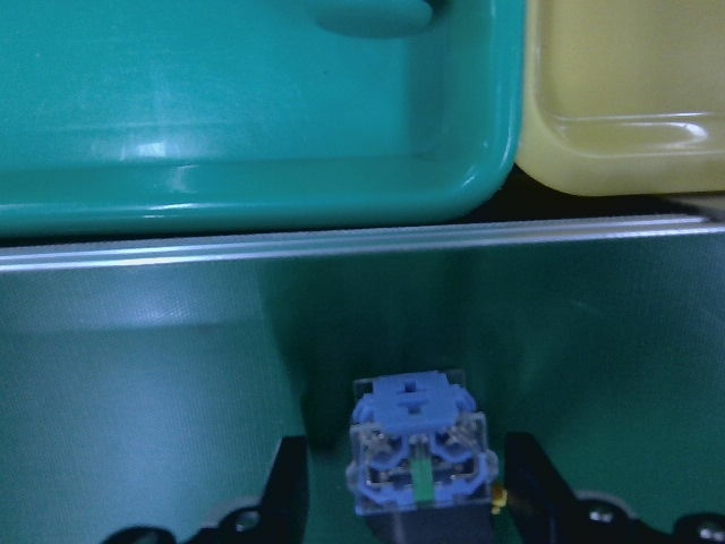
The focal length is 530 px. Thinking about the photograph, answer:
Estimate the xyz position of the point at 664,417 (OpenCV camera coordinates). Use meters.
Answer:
(0.087, 0.042, 0.152)

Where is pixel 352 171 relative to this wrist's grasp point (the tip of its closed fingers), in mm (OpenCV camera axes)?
(-16, -93, 23)

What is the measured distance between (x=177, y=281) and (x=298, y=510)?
6.8 centimetres

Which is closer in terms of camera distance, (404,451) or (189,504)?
(404,451)

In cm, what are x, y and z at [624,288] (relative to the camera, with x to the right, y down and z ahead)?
(7.0, 0.4, 14.2)

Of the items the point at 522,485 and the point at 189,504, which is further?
the point at 189,504

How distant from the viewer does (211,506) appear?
15.8 centimetres

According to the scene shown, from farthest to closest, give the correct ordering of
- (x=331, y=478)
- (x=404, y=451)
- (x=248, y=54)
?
(x=248, y=54), (x=331, y=478), (x=404, y=451)

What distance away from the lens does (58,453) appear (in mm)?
153

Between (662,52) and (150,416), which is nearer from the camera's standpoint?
(150,416)

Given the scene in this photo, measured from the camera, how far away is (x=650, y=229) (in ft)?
0.464

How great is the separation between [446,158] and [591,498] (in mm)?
113

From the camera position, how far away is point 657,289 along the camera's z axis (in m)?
0.142

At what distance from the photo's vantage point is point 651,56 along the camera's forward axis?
0.188 meters

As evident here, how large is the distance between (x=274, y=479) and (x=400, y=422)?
0.034 metres

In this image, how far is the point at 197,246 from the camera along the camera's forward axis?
14.8 centimetres

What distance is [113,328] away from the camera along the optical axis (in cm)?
14.3

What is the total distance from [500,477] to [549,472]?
32mm

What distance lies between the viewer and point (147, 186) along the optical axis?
183 mm

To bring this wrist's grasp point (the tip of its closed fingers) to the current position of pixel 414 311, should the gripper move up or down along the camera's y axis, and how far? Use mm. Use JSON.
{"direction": "up", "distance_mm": 47}

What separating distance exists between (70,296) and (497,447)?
0.127 metres

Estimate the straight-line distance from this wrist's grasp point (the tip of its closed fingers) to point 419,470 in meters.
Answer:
0.031

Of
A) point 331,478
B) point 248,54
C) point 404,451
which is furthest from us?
point 248,54

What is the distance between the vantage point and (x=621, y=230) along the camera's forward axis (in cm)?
14.2

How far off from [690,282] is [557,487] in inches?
2.65

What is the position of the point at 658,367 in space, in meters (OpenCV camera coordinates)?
(0.083, 0.027, 0.148)

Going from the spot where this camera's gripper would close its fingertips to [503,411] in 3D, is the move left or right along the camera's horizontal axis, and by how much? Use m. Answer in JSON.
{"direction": "right", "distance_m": 0.028}
